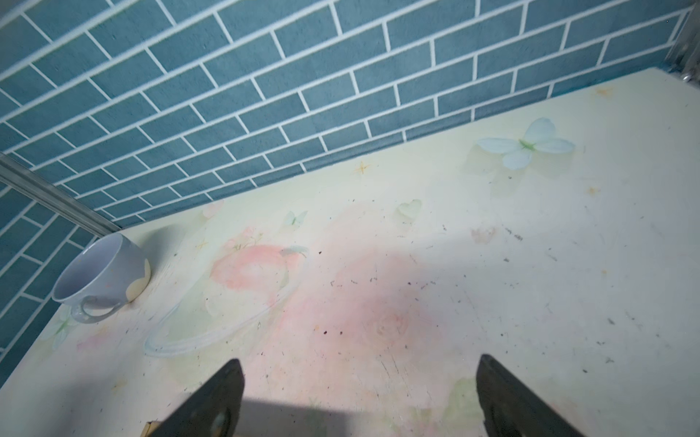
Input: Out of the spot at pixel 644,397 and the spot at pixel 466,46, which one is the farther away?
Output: spot at pixel 466,46
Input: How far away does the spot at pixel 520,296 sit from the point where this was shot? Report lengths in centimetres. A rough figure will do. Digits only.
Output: 25
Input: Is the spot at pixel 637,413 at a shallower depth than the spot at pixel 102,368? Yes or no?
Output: yes
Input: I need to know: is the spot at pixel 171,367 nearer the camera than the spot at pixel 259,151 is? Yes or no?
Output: yes
